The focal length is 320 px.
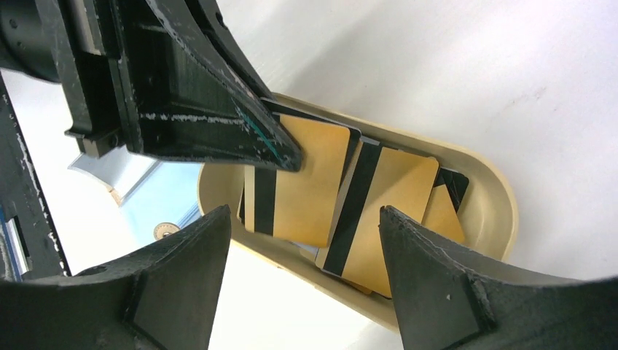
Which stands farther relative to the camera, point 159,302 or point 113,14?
point 113,14

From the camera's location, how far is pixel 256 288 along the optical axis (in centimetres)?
23.8

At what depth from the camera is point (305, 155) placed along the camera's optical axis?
167mm

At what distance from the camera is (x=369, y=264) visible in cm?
19.1

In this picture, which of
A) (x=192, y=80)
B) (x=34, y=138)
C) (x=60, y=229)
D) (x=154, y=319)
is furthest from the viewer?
(x=34, y=138)

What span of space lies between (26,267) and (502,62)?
477 millimetres

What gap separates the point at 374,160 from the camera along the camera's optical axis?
0.653ft

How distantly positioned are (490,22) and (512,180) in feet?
0.351

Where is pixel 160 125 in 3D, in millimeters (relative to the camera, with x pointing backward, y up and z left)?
(-156, 25, 73)

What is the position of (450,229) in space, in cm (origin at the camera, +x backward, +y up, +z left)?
(-18.1, -3.1, -8.2)

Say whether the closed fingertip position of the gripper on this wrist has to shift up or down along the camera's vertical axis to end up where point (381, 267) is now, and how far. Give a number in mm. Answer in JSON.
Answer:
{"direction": "down", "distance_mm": 38}

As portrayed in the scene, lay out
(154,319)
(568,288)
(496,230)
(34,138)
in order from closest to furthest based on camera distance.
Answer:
(568,288) → (154,319) → (496,230) → (34,138)

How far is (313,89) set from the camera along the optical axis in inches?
9.74

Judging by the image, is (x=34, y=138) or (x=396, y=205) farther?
(x=34, y=138)

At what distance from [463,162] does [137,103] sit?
171 millimetres

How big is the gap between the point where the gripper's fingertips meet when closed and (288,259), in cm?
6.7

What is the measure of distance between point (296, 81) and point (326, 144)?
0.110 meters

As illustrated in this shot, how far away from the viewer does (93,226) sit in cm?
31.0

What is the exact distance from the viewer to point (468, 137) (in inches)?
7.99

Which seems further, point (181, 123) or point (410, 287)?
point (181, 123)

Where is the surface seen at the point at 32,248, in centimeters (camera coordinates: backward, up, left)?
(-33.5, -7.7, 29.5)

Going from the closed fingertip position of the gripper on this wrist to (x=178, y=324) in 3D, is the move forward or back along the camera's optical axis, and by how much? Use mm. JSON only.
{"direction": "back", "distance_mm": 61}

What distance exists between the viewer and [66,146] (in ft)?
1.125

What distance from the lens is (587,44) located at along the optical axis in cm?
18.8

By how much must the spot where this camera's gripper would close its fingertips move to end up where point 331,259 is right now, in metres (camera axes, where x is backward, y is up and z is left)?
(-0.050, -0.036, -0.017)

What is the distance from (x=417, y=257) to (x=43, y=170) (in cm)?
41.8

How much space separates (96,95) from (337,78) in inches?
6.31
